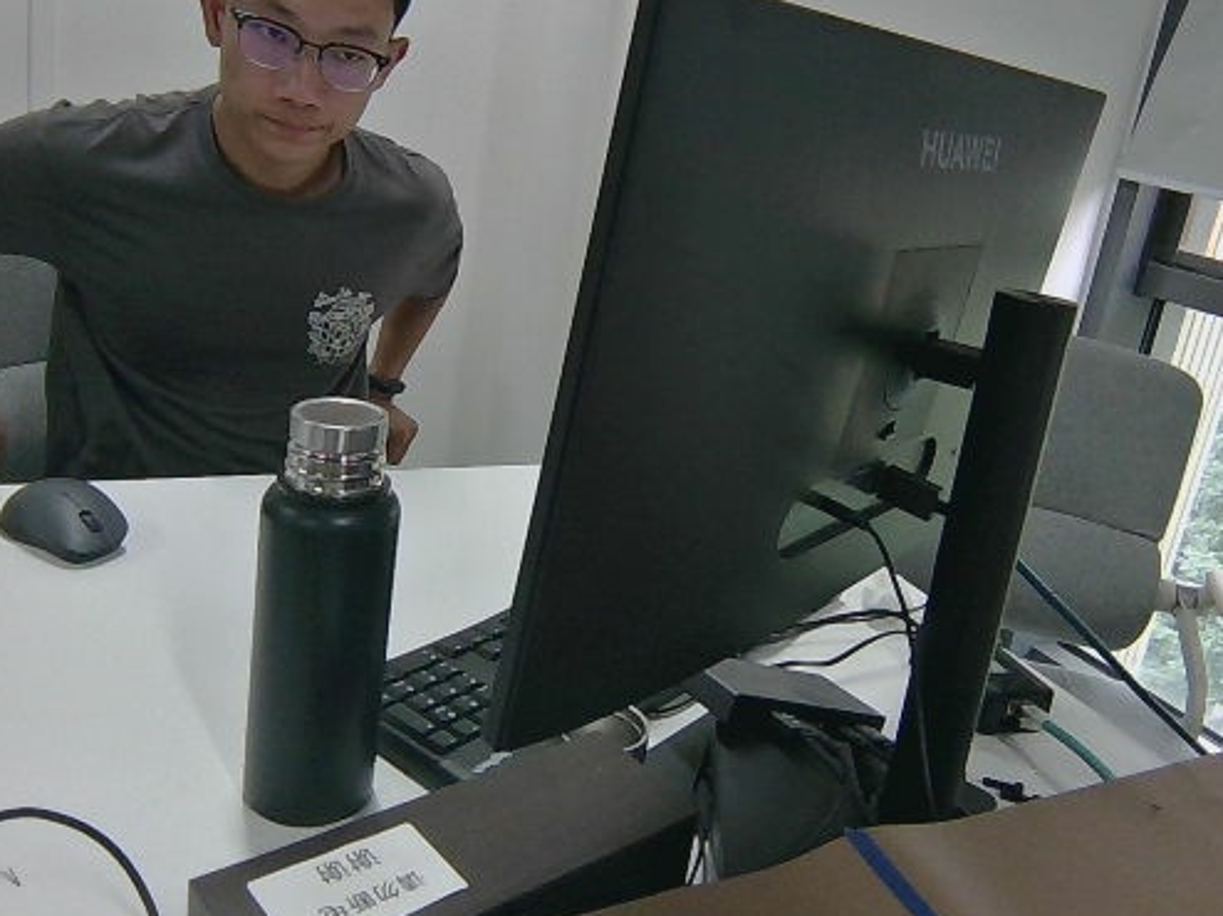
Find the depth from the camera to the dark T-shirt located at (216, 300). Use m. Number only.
1.144
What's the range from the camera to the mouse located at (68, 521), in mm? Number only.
855
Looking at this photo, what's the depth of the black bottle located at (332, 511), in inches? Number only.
22.2
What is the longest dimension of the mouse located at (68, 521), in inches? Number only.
3.7
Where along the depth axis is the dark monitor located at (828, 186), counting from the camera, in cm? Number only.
49.6
